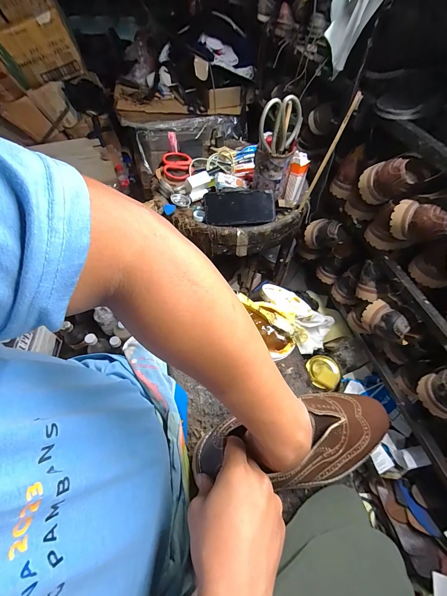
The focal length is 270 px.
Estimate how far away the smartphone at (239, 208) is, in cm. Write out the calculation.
Opposite edges: (203, 208), (275, 208)
Physical span across the view ≈ 16.4 cm
Span in the image = 275 − 203 = 72 px
Depth = focal length × physical span ÷ span in the image = 270 × 16.4 ÷ 72 = 61.5 cm
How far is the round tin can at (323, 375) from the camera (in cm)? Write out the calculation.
Opposite edges: (307, 373), (341, 373)
Physical span across the view ≈ 10.7 cm
Span in the image = 341 − 307 = 34 px
Depth = focal length × physical span ÷ span in the image = 270 × 10.7 ÷ 34 = 85.0 cm
